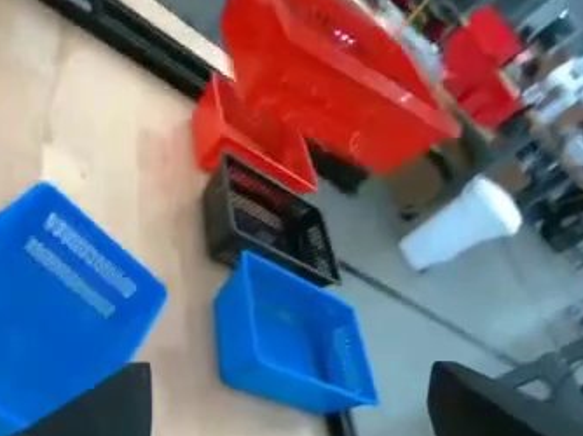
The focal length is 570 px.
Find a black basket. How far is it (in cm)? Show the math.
Pixel: (259, 220)
Edge pixels: (203, 197), (336, 263)
Apparent size = √((336 - 203)² + (263 - 197)²) = 148 px
Physical size ≈ 15.7 cm
Distance = focal length × physical size / apparent size = 570 × 15.7 / 148 = 60.5 cm
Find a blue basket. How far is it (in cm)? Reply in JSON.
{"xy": [27, 313], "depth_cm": 37.0}
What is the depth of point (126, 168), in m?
0.530
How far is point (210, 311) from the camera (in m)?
0.503
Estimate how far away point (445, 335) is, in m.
3.094
